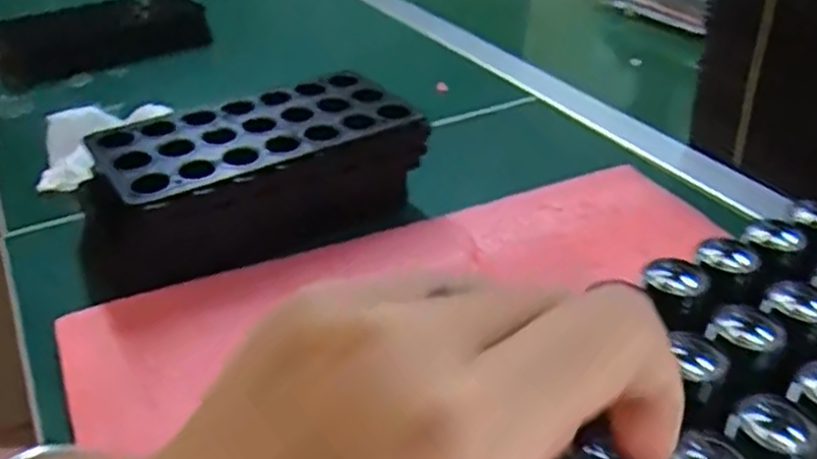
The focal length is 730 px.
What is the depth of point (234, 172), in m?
0.440
